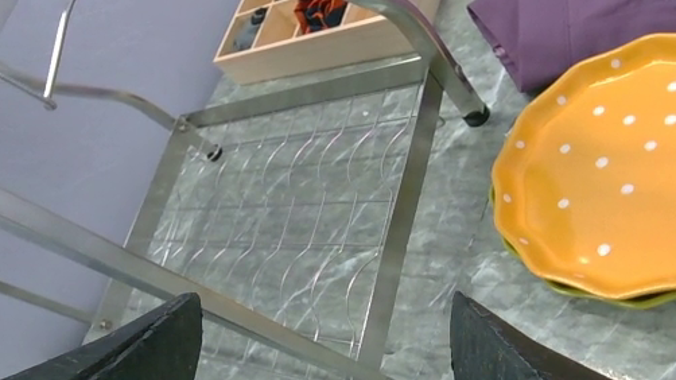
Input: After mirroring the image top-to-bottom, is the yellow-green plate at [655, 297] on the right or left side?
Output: right
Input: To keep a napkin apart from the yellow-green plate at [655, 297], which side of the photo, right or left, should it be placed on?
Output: left
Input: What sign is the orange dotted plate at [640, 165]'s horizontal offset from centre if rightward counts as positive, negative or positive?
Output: positive
